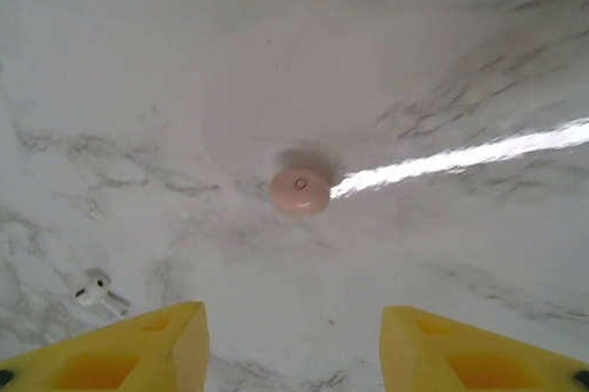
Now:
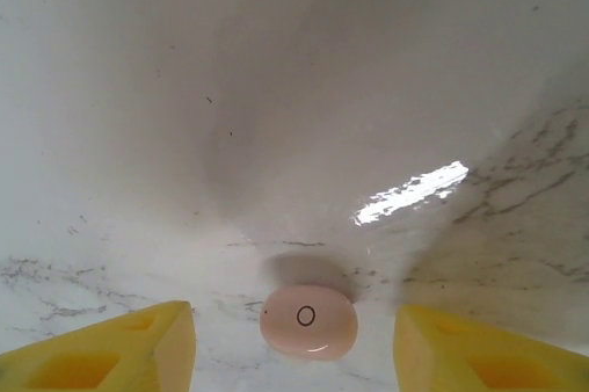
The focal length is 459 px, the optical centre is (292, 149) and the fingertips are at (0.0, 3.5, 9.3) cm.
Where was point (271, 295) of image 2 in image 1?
[277, 175]
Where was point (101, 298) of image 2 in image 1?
[147, 173]
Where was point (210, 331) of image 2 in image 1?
[226, 203]
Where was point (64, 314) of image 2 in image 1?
[110, 185]
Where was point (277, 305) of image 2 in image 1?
[280, 180]
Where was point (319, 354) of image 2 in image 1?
[305, 210]
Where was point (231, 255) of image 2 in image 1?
[254, 145]
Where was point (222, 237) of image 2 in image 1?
[251, 132]
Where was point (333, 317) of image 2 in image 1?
[317, 189]
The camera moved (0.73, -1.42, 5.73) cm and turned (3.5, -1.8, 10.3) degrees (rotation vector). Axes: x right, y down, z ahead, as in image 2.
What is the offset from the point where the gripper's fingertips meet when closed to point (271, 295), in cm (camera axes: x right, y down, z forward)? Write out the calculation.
Same point in image 1: (277, 175)
Lens distortion: small
Corrected for the turn = (277, 175) rotated by (-3.5, 1.8, -10.3) degrees = (299, 204)
Parallax in y = 204 - 295 = -91 px
Pixels from centre = 204 - 149 = 55 px
Depth = (focal length * move down - pixels from centre * move ahead) / parallax = (459 * (-1.42) - 55 * 5.73) / (-91) = (-651.78 - 315.15) / (-91) = -966.93 / (-91) = 10.6 cm
Right of the camera = (x - centre x) * depth / focal length = (271 - 292) * 10.6 / 459 = -0.5 cm
Down from the camera = (y - centre y) * depth / focal length = (295 - 149) * 10.6 / 459 = 3.4 cm
From the fingertips = (right, down, depth) - fingertips = (-0.5, 3.4, 10.6) - (0.0, 3.5, 9.3) = (-0.5, -0.1, 1.3) cm
Between the fingers? maybe
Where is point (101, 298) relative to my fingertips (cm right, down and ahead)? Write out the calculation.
Same point in image 1: (147, 173)
Lens distortion: small
Corrected for the turn = (147, 173) rotated by (-3.5, 1.8, -10.3) degrees = (171, 225)
Parallax in y = 225 - 298 = -73 px
Pixels from centre = 225 - 149 = 76 px
Depth = (focal length * move down - pixels from centre * move ahead) / parallax = (459 * (-1.42) - 76 * 5.73) / (-73) = (-651.78 - 435.48) / (-73) = -1087.26 / (-73) = 14.9 cm
Right of the camera = (x - centre x) * depth / focal length = (101 - 292) * 14.9 / 459 = -6.2 cm
Down from the camera = (y - centre y) * depth / focal length = (298 - 149) * 14.9 / 459 = 4.8 cm
From the fingertips = (right, down, depth) - fingertips = (-6.2, 4.8, 14.9) - (0.0, 3.5, 9.3) = (-6.2, 1.3, 5.6) cm
Between the fingers? no
